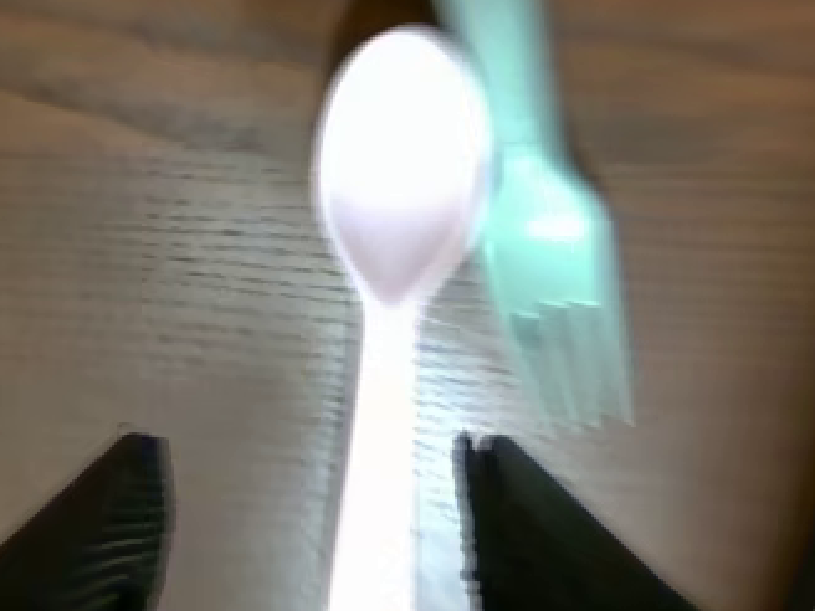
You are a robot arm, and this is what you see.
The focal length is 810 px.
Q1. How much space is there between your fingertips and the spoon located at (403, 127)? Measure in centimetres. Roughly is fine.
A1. Distance is 7 centimeters.

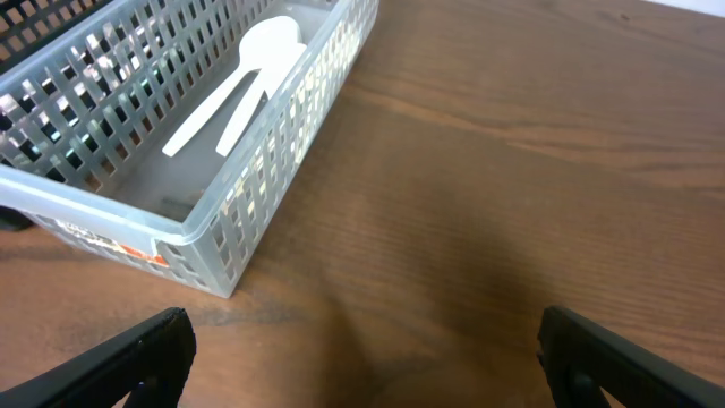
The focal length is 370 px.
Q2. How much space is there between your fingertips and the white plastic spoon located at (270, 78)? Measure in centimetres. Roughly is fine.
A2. Distance is 26 centimeters.

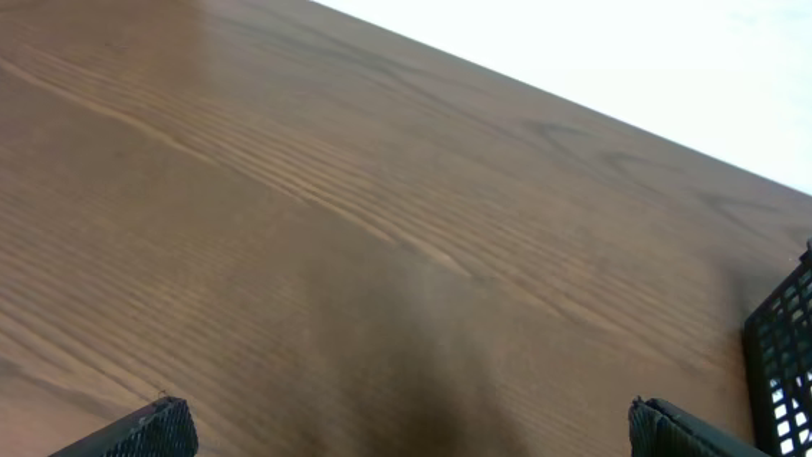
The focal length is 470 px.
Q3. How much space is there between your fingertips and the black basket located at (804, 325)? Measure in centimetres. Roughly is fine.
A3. Distance is 34 centimeters.

